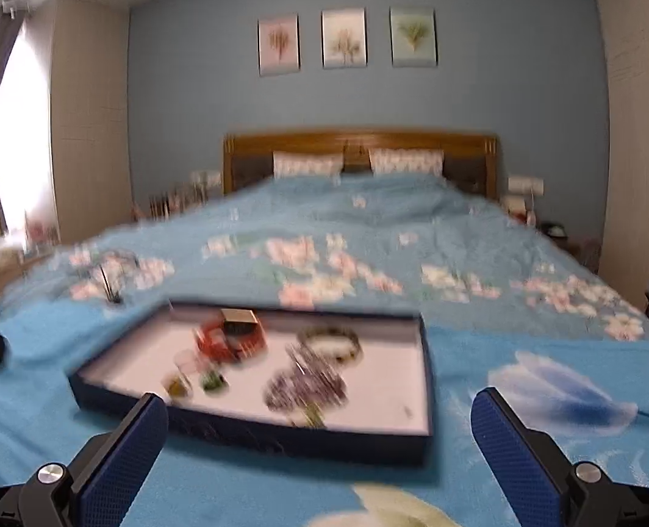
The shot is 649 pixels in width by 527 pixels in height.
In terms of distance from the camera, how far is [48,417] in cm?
23.9

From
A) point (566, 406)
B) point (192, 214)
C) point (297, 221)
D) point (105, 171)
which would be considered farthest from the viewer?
point (105, 171)

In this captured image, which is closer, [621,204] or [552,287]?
[552,287]

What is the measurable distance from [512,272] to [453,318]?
1.344ft

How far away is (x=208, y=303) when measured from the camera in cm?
41.9

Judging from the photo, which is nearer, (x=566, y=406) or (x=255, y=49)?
(x=566, y=406)

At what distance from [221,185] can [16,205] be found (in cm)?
156.9

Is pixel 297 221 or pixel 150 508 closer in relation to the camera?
pixel 150 508

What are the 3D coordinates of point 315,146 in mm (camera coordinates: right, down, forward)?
(-58, -745, 2311)

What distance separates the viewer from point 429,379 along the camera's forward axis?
0.27 m

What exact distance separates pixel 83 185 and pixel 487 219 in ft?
8.51

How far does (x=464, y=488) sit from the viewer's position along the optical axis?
0.19 m

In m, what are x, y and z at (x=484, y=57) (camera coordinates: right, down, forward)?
(1.016, -1.335, 1.976)

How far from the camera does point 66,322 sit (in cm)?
42.0

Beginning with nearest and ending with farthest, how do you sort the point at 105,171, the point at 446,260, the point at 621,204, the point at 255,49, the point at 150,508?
the point at 150,508 → the point at 446,260 → the point at 621,204 → the point at 255,49 → the point at 105,171

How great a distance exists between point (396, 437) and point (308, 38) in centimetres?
256.7

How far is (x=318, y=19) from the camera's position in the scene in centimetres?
213.7

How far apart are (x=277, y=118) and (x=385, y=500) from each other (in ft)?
8.22

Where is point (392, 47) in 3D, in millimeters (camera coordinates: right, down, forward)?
(437, -1396, 2097)

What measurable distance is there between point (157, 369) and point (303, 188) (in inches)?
70.08

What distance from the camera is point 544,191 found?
2.13 meters

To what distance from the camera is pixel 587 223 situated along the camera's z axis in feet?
6.89

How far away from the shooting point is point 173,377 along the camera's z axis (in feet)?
0.95
